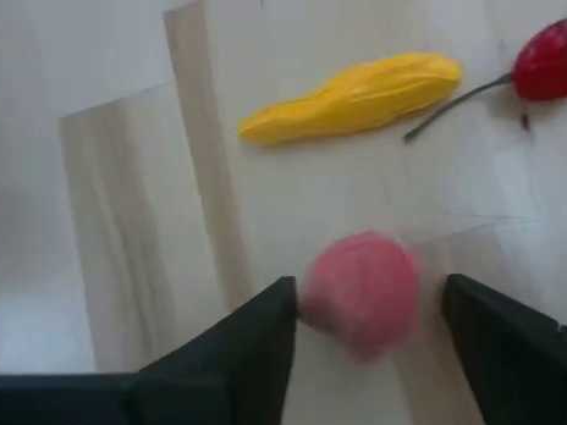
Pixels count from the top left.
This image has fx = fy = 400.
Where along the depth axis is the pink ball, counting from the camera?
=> 3.7 inches
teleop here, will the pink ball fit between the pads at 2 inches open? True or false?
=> true
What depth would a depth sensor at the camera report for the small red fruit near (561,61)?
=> 3.8 inches
